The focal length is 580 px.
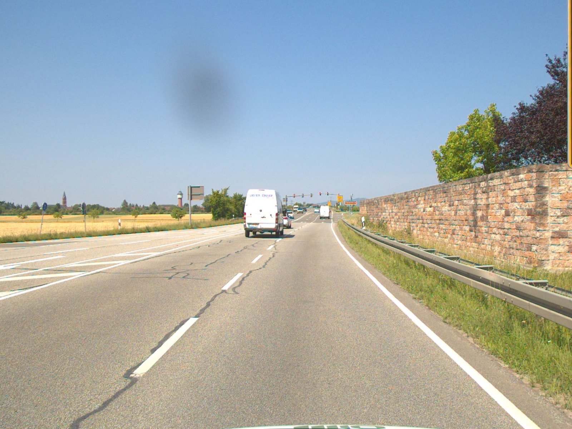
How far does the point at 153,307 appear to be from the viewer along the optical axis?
919cm

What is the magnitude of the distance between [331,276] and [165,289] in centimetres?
435

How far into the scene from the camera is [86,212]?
50307 millimetres

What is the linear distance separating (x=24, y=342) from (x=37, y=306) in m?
2.56

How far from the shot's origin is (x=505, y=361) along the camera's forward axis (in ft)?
19.9

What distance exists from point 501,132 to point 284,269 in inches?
353

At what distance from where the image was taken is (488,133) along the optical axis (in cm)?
2077

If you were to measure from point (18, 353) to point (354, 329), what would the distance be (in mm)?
3978

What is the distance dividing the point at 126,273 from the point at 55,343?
7.55 meters

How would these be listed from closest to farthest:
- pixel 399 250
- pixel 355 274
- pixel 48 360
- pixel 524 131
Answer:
1. pixel 48 360
2. pixel 355 274
3. pixel 399 250
4. pixel 524 131

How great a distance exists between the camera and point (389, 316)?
8.64m

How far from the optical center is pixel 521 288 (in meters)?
6.73

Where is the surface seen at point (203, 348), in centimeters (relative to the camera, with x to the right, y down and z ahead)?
(-92, 143, 650)

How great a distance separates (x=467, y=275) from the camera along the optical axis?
907 cm

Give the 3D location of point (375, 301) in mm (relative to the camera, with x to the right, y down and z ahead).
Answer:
(1566, 1450, 9991)

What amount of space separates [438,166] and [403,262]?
30.0 ft

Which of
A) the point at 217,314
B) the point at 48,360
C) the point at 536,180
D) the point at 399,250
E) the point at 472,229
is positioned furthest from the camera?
the point at 472,229

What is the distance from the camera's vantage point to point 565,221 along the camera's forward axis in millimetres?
12290

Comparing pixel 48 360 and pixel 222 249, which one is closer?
pixel 48 360

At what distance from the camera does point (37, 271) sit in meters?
14.1

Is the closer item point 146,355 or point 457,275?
point 146,355

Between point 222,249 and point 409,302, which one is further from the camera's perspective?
point 222,249

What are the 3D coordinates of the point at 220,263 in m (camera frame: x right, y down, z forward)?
(-1.91, 1.36, 17.04)
